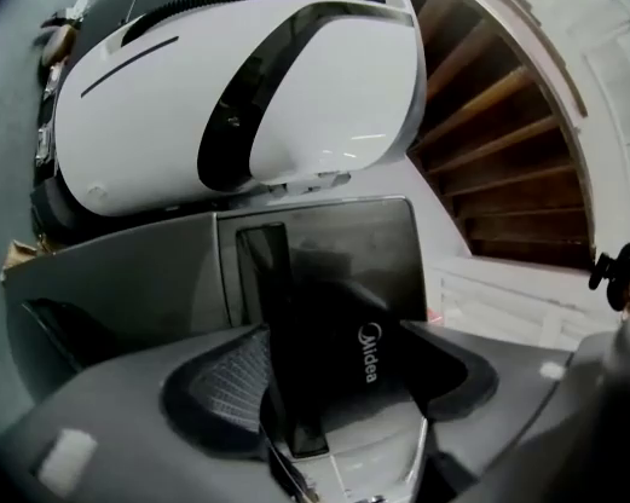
Q1. Tell me how much more distant the point at (317, 97) is than the point at (259, 80). Report lengths in centimetres. Return JSON.
A1. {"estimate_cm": 3}

Q2. Tell me how much more distant the point at (426, 179) is than the point at (386, 88). Report lengths in centimetres. Return JSON.
A2. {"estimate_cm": 121}

Q3. Tell me how much more distant the point at (452, 281) is than the point at (403, 127). Report lengths in centimetres. Return JSON.
A3. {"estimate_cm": 175}

Q4. Is the gap between the camera and the point at (256, 312) smaller than 20 centimetres? Return JSON.
A4. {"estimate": true}

Q5. In three-dimensional space, how far apart are the point at (452, 281) and the point at (317, 97) (centimetres)? Return JSON.
A5. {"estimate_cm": 265}

Q6. What's the 3D distance the point at (403, 127) to the point at (426, 179) (centimetres)? Return JSON.
A6. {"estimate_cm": 150}

